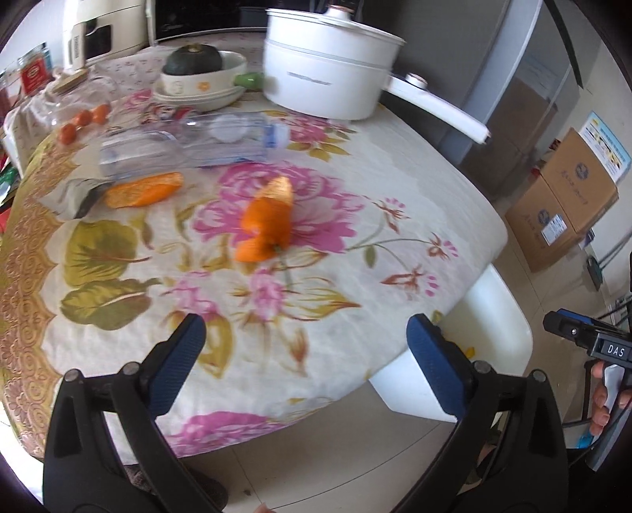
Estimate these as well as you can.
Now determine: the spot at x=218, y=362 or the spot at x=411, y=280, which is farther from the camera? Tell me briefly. The spot at x=411, y=280 is the more distant one.
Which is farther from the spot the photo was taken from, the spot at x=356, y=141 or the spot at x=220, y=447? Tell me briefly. That would be the spot at x=356, y=141.
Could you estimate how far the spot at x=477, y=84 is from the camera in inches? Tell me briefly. 13.1in.
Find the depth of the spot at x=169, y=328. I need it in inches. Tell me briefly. Maybe 6.4in.
